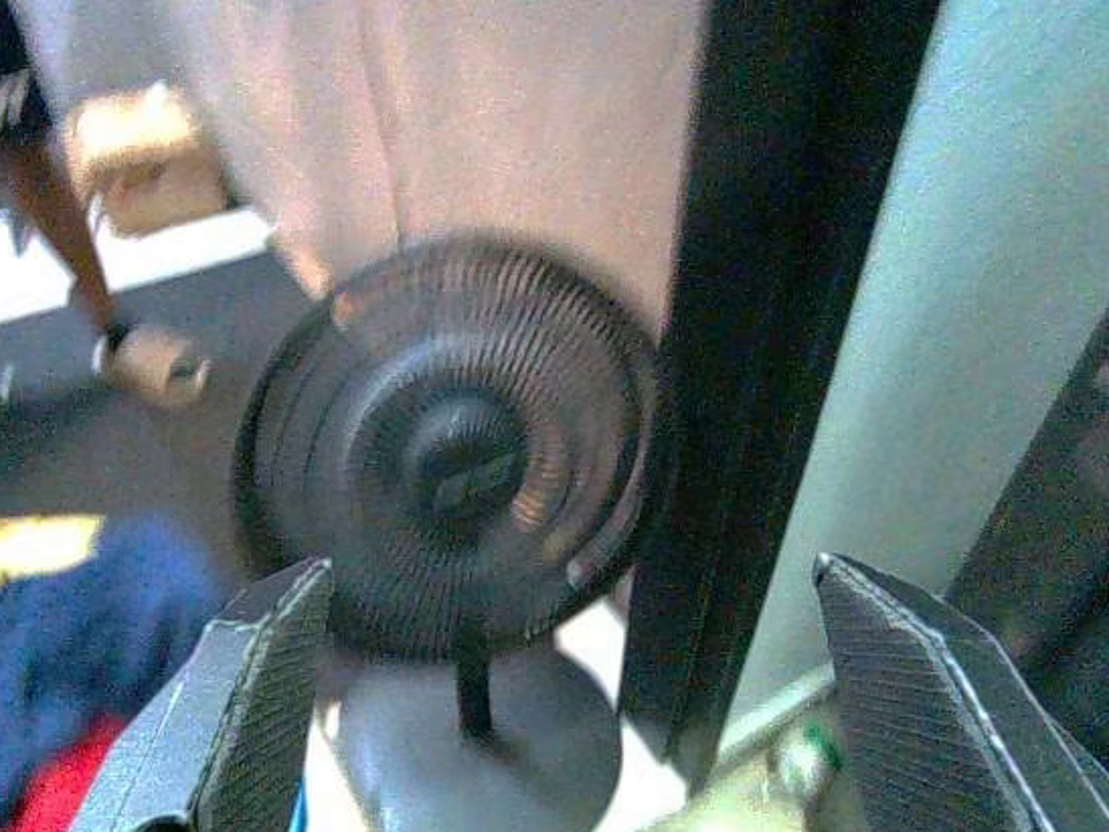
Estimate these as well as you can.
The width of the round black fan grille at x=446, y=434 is 29 cm.
